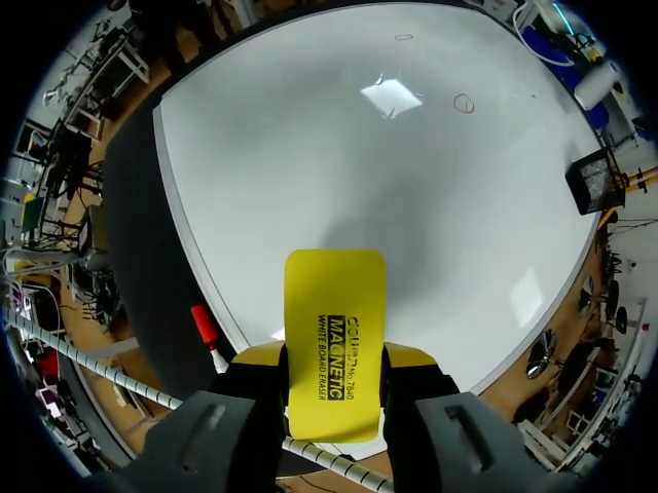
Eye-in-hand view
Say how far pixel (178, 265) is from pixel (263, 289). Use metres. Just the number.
0.105

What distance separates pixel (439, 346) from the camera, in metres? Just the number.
0.163

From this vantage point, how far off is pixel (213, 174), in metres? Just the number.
0.185

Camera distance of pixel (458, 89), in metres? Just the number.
0.179

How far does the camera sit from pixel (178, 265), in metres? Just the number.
0.183

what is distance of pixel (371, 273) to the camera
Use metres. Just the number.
0.096

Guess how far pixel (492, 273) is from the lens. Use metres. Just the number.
0.165

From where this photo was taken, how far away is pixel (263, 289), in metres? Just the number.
0.174

